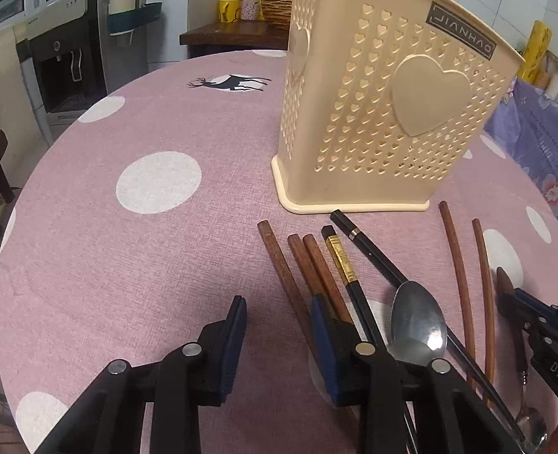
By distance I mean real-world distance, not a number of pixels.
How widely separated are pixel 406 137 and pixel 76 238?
0.736 feet

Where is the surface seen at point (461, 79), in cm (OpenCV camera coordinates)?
(9.8, -8.1, 9.4)

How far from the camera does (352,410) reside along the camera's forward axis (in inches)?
3.91

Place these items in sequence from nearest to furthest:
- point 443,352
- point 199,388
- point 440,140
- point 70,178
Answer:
point 199,388 < point 443,352 < point 440,140 < point 70,178

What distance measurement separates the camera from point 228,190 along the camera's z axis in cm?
17.8

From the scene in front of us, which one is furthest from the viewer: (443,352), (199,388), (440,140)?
(440,140)

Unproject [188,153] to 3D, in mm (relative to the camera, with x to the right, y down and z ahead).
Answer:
(-76, -63, 199)

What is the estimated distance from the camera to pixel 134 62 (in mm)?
614

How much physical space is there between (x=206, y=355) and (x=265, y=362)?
1.98 inches

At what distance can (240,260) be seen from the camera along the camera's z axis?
14.5 centimetres

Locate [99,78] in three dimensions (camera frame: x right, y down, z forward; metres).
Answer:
(-0.509, -0.429, 0.497)

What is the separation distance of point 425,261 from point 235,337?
0.472 ft

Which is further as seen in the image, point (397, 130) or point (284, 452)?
point (397, 130)

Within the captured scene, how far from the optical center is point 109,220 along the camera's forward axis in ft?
0.49

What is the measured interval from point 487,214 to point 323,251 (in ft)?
0.69

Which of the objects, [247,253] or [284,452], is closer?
[284,452]

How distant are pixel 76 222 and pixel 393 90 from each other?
0.22 metres

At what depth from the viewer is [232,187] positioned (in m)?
0.18

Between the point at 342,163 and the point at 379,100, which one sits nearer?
the point at 379,100

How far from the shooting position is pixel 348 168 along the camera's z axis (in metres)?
0.15

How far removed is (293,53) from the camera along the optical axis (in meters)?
0.12

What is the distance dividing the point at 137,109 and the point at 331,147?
0.24 metres

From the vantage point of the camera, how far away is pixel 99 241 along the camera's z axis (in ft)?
0.45
